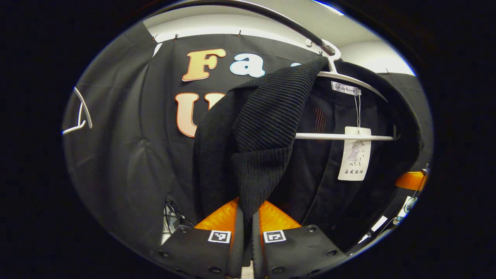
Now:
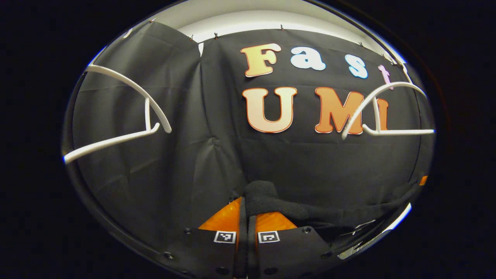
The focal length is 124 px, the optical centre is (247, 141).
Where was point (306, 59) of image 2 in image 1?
[246, 66]
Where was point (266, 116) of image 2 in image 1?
[193, 121]
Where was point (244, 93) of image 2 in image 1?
[177, 97]
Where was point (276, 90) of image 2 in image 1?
[207, 96]
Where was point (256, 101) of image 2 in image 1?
[186, 106]
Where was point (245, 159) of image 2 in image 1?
[173, 163]
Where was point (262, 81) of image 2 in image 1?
[196, 86]
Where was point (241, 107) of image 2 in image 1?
[174, 110]
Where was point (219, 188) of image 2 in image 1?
[151, 191]
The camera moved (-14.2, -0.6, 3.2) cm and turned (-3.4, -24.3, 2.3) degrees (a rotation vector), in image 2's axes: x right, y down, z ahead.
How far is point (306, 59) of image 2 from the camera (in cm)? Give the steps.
Match in image 1: (246, 66)
Lens distortion: too large to triangulate
Depth: about 58.0 cm
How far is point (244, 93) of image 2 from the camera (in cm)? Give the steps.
Match in image 1: (177, 97)
Lens distortion: too large to triangulate
Depth: about 74.6 cm
